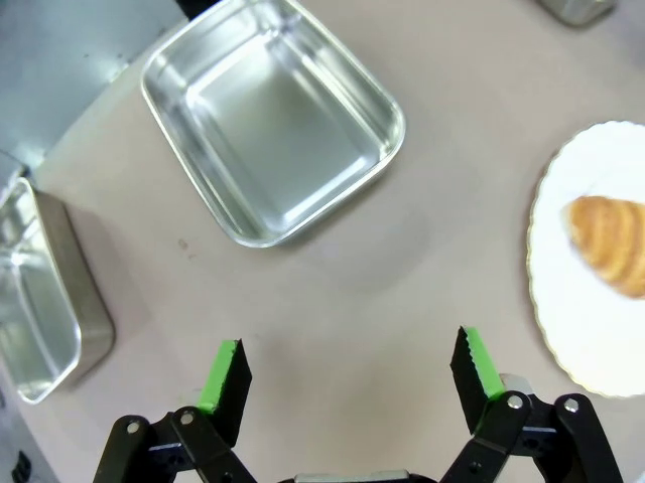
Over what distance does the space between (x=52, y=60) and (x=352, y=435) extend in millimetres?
2129

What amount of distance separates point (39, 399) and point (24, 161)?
1.91 m

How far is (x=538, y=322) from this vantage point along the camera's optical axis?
0.724ft

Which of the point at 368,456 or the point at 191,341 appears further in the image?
the point at 191,341

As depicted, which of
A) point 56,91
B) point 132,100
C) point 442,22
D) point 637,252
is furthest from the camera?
point 56,91

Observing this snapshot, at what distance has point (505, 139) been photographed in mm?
247

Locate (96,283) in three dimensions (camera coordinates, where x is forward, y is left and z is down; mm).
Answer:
(284, 203, 33)

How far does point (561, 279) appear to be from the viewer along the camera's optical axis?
222mm

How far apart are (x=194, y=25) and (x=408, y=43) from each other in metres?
0.17

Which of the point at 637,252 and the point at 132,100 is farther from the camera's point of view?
the point at 132,100

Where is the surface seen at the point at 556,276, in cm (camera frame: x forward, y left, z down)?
(22.2, -16.6, 2.1)

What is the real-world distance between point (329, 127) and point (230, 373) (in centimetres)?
19.9

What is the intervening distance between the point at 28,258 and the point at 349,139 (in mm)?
346

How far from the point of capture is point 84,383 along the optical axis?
278 mm

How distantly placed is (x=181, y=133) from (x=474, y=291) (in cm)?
24.0

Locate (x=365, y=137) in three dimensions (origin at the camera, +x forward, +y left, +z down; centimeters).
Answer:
(25.6, -3.1, -7.9)

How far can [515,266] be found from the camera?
23.8 cm

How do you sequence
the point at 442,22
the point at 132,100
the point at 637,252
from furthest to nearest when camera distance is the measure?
the point at 132,100
the point at 442,22
the point at 637,252

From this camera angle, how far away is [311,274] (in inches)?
10.18

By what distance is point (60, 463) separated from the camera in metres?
0.28

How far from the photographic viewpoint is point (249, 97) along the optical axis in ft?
0.90

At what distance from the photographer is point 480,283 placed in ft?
0.79

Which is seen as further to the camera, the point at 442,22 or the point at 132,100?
the point at 132,100
